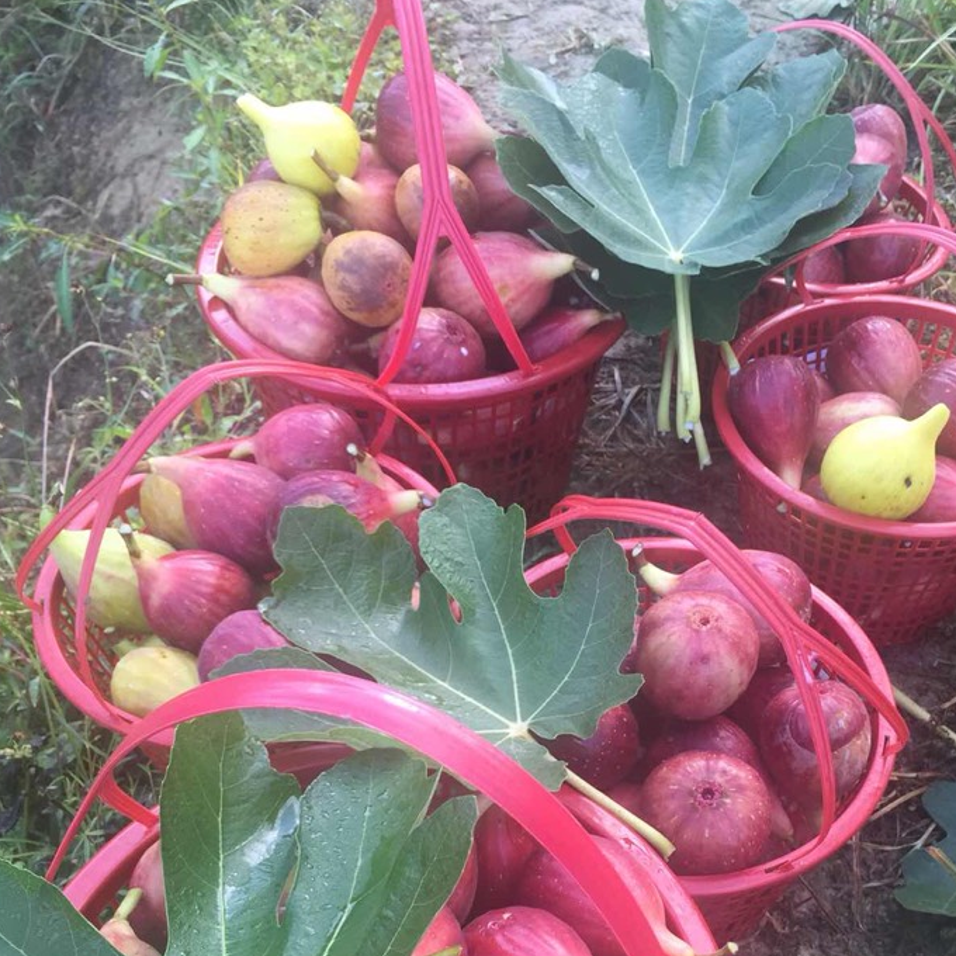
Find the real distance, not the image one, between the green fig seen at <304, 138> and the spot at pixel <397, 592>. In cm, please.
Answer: 36.7 cm
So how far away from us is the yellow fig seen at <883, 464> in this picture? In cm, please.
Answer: 66.7 cm
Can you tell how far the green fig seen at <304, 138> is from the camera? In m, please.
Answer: 0.750 m
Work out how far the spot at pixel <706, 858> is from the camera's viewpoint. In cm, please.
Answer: 54.1 cm
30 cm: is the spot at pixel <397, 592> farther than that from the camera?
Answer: yes
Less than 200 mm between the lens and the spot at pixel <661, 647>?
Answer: no
